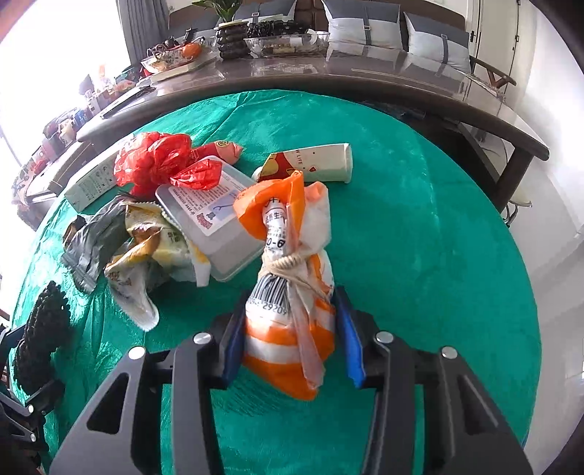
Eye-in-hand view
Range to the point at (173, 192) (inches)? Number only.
5.6
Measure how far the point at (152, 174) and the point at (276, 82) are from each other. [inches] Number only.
11.1
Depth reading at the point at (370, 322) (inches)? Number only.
3.4
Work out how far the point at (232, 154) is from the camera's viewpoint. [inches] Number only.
7.1
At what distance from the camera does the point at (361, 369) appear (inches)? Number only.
2.6
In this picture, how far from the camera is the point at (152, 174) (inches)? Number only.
5.3
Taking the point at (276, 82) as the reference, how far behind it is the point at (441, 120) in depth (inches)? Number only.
11.5
